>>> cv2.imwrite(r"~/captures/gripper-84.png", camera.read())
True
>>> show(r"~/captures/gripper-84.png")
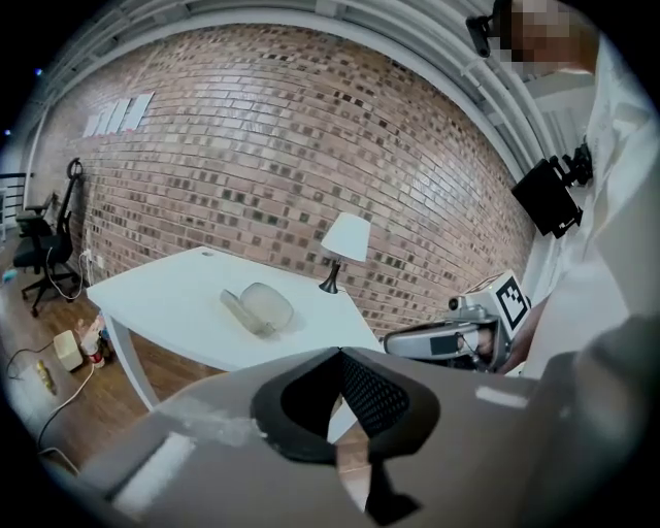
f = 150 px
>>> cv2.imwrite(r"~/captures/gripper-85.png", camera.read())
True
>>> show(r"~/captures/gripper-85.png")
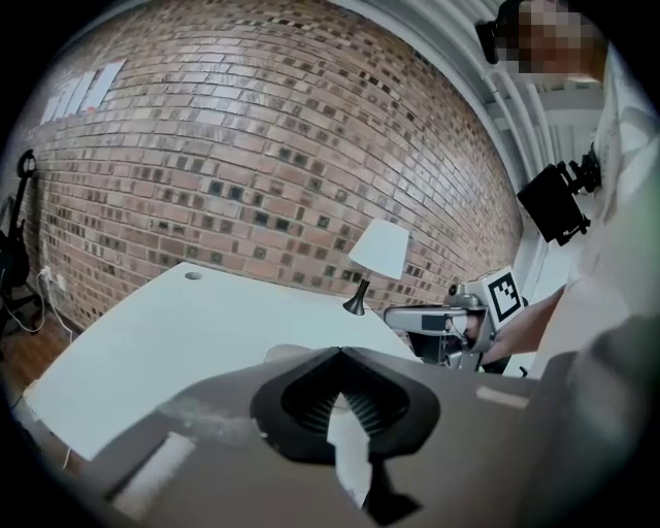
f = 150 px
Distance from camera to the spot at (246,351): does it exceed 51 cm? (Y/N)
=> N
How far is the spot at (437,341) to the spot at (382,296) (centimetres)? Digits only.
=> 60.2
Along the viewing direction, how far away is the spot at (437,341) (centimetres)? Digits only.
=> 19.4
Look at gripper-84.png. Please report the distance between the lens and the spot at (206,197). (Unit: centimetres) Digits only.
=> 61.5
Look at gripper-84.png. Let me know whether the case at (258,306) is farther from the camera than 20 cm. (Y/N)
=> Y
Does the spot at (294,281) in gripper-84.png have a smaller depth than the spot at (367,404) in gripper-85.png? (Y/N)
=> N
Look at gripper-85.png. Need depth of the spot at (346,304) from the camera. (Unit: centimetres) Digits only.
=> 61.3
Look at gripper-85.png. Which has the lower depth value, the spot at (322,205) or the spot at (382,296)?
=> spot at (322,205)
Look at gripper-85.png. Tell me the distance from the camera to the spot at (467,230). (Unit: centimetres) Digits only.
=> 88.0
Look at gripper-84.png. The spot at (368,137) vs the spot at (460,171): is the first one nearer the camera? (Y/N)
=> Y
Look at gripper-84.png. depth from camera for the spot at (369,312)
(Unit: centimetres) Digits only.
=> 94.4
